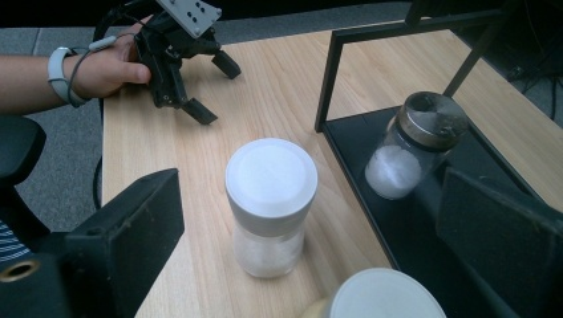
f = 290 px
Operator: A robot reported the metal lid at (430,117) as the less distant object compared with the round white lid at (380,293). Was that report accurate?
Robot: no
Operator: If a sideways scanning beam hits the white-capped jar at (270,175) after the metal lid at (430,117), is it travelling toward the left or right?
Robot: left
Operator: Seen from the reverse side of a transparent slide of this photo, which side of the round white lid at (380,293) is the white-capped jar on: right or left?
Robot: right
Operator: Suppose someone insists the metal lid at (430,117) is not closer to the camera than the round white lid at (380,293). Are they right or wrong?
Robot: right
